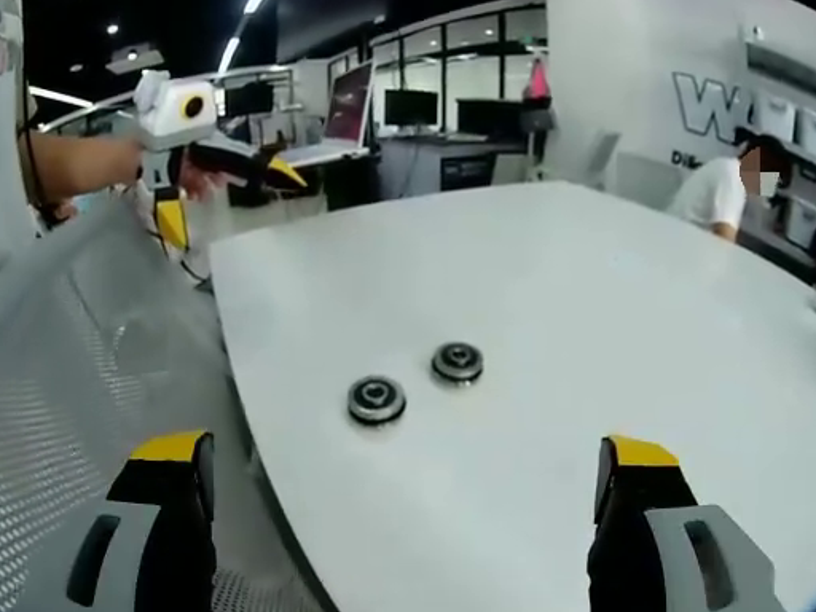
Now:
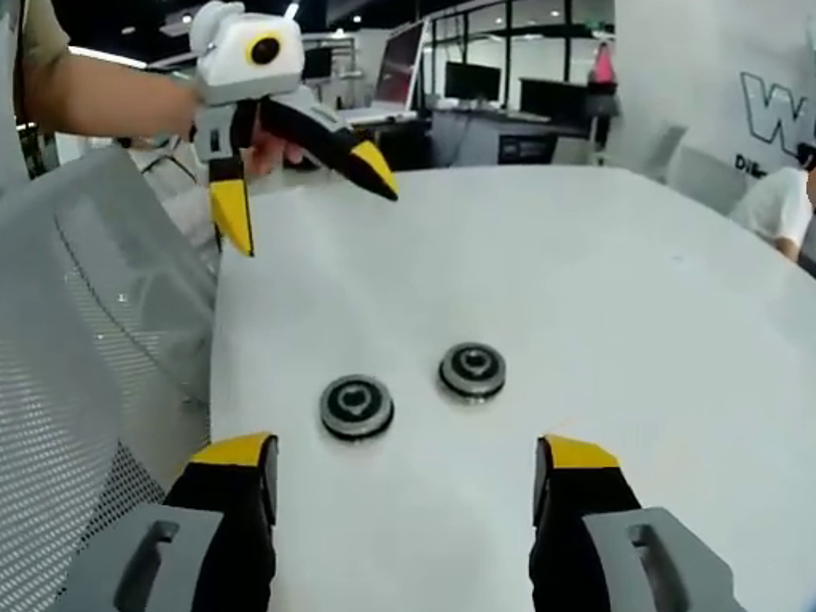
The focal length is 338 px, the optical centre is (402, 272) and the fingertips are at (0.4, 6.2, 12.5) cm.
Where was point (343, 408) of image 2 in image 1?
[368, 400]
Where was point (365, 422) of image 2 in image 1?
[386, 409]
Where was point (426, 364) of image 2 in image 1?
[420, 360]
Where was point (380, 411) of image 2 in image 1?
[396, 401]
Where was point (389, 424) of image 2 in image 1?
[403, 410]
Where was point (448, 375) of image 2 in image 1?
[440, 367]
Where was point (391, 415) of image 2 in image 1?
[404, 402]
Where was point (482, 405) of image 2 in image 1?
[469, 387]
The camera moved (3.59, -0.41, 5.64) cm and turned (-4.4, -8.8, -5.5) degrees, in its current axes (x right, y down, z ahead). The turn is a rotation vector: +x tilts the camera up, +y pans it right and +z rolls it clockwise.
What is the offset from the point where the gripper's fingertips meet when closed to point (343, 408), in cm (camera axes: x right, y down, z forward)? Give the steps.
Match in image 1: (368, 400)
Lens distortion: small
Corrected for the turn = (368, 400) rotated by (4.4, 8.8, 5.5) degrees = (410, 369)
Disparity in x = 410 - 343 = 67 px
Pixels from centre = 410 - 402 = 8 px
Depth = (focal length * move right - pixels from centre * move ahead) / disparity = (338 * 3.59 - 8 * 5.64) / 67 = (1213.42 - 45.12) / 67 = 1168.3 / 67 = 17.4 cm
Right of the camera: about -3.2 cm
Down from the camera: about 7.5 cm
Offset = (right, down, depth) - fingertips = (-3.2, 7.5, 17.4) - (0.4, 6.2, 12.5) = (-3.6, 1.3, 4.9) cm
Between the fingers? no
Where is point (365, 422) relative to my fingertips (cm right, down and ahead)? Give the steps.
Match in image 1: (386, 409)
Lens distortion: small
Corrected for the turn = (386, 409) rotated by (4.4, 8.8, 5.5) degrees = (426, 380)
Disparity in x = 426 - 365 = 61 px
Pixels from centre = 426 - 402 = 24 px
Depth = (focal length * move right - pixels from centre * move ahead) / disparity = (338 * 3.59 - 24 * 5.64) / 61 = (1213.42 - 135.36) / 61 = 1078.06 / 61 = 17.7 cm
Right of the camera: about -2.1 cm
Down from the camera: about 8.5 cm
Offset = (right, down, depth) - fingertips = (-2.1, 8.5, 17.7) - (0.4, 6.2, 12.5) = (-2.5, 2.3, 5.2) cm
Between the fingers? no
